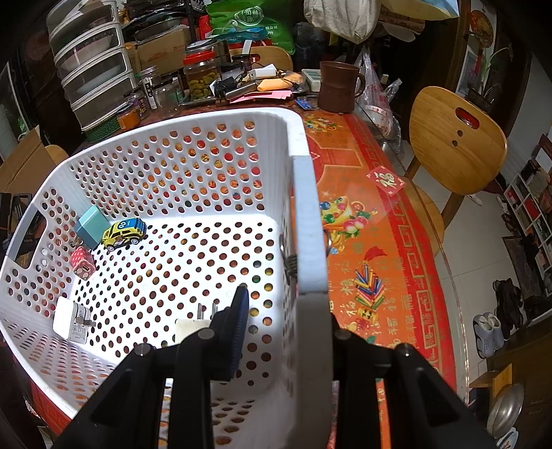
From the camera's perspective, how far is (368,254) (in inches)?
8.35

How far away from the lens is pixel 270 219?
0.752 ft

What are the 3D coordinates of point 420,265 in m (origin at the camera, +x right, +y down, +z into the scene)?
(0.166, 0.044, 0.200)

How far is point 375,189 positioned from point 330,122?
0.662 ft

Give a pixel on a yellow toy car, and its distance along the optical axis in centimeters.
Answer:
[123,234], 20.5 centimeters

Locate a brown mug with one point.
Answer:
(336, 87)

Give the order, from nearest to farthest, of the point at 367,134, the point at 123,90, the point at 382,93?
the point at 367,134 < the point at 123,90 < the point at 382,93

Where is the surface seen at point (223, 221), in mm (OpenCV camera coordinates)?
(-58, -4, 231)

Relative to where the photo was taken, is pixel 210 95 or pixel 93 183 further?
pixel 210 95

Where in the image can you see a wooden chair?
(456, 141)

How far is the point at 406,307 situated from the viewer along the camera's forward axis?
0.174 meters

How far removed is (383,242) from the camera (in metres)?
0.220

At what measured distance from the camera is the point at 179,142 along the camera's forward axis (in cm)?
16.9

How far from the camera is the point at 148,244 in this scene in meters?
0.216

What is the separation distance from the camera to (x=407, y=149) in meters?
1.240

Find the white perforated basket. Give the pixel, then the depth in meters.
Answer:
(303, 221), 0.079 meters

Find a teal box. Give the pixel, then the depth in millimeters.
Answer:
(90, 225), 199 millimeters

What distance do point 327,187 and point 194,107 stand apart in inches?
17.62

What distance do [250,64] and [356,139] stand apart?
18.21 inches

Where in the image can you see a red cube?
(82, 262)

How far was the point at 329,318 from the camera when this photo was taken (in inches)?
2.35

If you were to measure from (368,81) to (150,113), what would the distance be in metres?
0.720

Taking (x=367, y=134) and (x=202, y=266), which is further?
(x=367, y=134)
